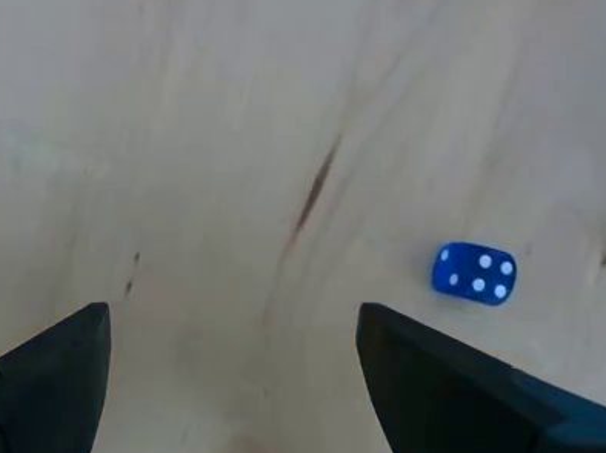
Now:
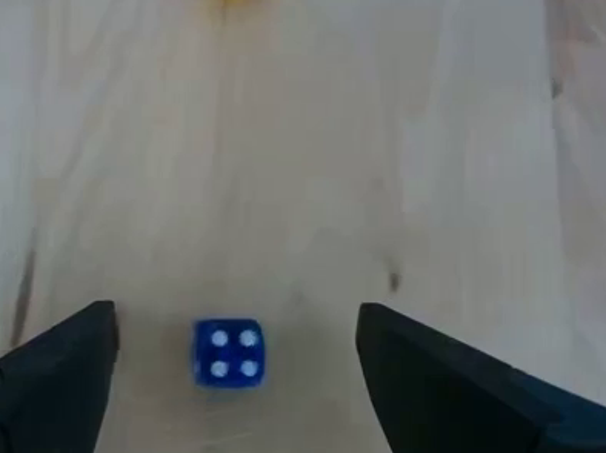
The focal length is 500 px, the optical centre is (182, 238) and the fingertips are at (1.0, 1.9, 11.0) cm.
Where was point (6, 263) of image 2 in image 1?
[312, 154]
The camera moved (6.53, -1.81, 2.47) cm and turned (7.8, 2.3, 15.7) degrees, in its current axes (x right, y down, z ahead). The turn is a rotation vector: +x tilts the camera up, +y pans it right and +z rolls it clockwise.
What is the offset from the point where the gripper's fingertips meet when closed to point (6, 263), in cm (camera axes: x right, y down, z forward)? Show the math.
In image 1: (312, 154)
Lens distortion: small
Corrected for the turn = (312, 154) rotated by (-7.8, -2.3, -15.7) degrees = (271, 194)
Disparity in x = 271 - 6 = 265 px
Pixels from centre = 271 - 182 = 89 px
Depth = (focal length * move right - pixels from centre * move ahead) / disparity = (500 * 6.53 - 89 * 2.47) / 265 = (3265 - 219.83) / 265 = 3045.17 / 265 = 11.5 cm
Right of the camera = (x - centre x) * depth / focal length = (6 - 182) * 11.5 / 500 = -4.0 cm
Down from the camera = (y - centre y) * depth / focal length = (263 - 238) * 11.5 / 500 = 0.6 cm
Offset = (right, down, depth) - fingertips = (-4.0, 0.6, 11.5) - (1.0, 1.9, 11.0) = (-5.0, -1.3, 0.5) cm
Between the fingers? no
